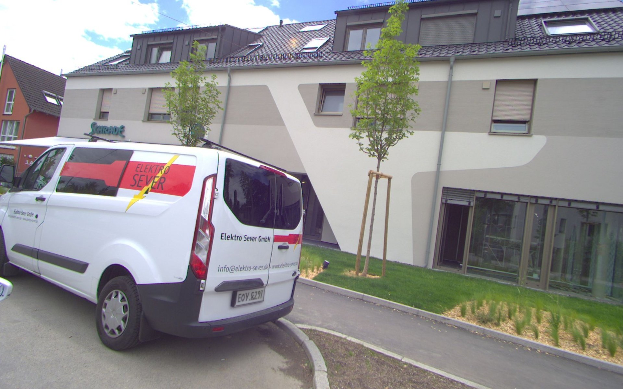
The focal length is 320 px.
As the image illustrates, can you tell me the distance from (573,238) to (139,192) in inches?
647

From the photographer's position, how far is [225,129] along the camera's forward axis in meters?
14.4

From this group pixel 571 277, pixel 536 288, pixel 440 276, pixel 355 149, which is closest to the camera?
pixel 440 276

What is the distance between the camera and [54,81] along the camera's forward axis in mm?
29690

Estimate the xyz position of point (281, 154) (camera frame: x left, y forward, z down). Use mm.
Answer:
(1287, 13152, -1928)

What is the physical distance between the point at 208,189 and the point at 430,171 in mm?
9473

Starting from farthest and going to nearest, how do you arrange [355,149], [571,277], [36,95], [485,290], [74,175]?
[36,95] → [571,277] → [355,149] → [485,290] → [74,175]

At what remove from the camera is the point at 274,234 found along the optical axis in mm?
3366

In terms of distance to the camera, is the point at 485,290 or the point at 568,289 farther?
the point at 568,289

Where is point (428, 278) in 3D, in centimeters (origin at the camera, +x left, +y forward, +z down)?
(-285, 790, 179)

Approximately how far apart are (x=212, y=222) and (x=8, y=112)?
35.8 metres

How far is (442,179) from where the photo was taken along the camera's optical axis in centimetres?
1070

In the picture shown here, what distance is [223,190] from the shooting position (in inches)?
112

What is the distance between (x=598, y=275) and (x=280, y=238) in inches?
427

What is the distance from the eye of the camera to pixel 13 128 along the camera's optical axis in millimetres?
26116

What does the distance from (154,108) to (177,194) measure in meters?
16.1

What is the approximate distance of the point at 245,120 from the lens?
46.0 ft

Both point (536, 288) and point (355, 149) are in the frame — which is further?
point (355, 149)

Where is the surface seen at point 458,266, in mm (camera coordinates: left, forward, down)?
(-5906, 12945, 2458)

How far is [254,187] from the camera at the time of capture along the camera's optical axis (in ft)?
15.3

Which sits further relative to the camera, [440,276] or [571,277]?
[571,277]

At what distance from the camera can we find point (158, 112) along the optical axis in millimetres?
16478

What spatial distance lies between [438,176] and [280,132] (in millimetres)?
6430
